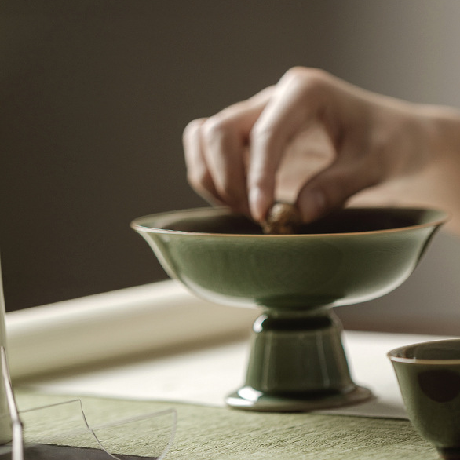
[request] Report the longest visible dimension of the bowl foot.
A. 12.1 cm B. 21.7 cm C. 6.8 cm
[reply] C. 6.8 cm
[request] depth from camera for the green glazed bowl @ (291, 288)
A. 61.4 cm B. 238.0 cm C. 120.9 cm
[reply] A. 61.4 cm
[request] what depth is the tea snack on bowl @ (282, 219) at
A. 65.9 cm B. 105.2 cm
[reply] A. 65.9 cm
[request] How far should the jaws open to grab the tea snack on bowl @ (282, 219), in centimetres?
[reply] 1.7 cm
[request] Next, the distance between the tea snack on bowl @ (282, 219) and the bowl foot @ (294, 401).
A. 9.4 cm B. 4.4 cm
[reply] A. 9.4 cm
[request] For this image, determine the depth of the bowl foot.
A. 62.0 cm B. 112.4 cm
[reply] A. 62.0 cm
